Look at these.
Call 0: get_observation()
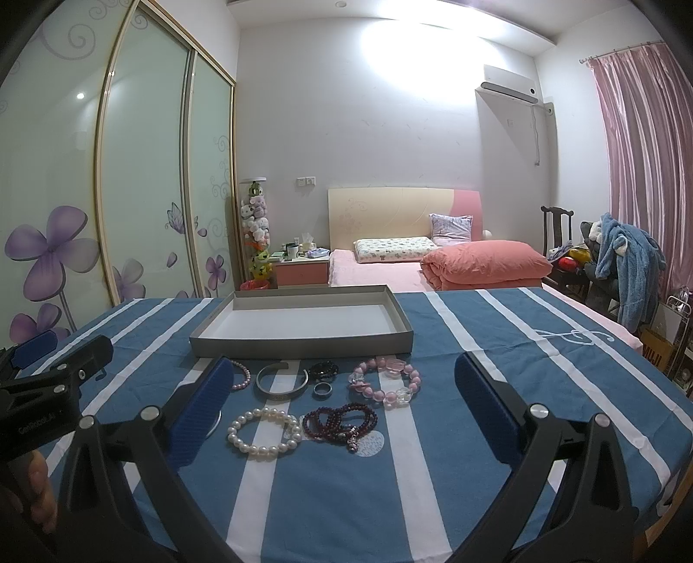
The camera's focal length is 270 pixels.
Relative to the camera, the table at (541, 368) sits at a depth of 0.27 meters.
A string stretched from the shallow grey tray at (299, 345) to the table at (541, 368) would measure 0.33 meters.
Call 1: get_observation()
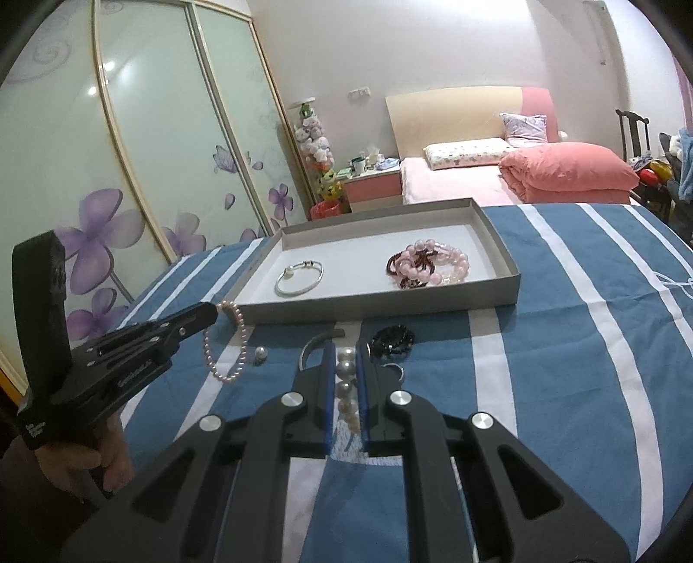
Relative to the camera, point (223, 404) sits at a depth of 0.21 meters.
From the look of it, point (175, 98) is 0.91 meters from the camera.
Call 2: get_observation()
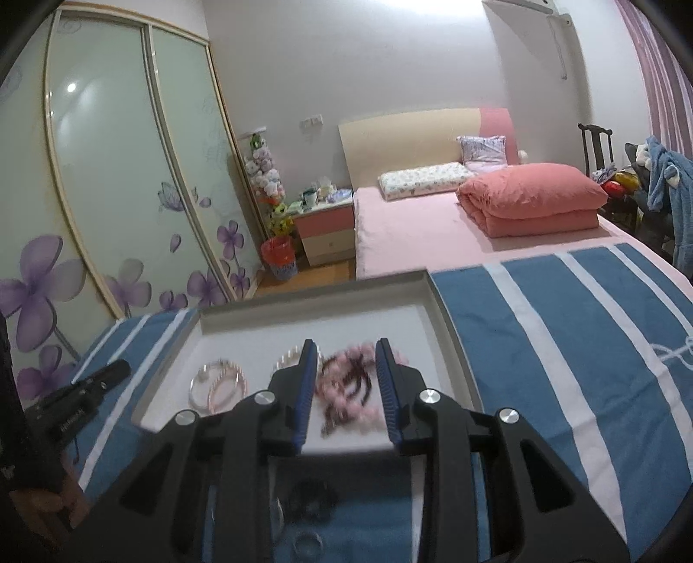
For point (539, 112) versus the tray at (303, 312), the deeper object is point (539, 112).
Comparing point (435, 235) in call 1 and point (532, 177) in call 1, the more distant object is point (532, 177) in call 1.
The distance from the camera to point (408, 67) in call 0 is 1.92 meters.
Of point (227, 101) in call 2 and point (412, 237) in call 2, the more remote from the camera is point (227, 101) in call 2.
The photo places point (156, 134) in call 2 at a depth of 1.03 meters.
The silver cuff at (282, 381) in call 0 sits 0.30 meters from the camera.
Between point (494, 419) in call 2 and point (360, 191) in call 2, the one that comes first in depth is point (494, 419) in call 2.
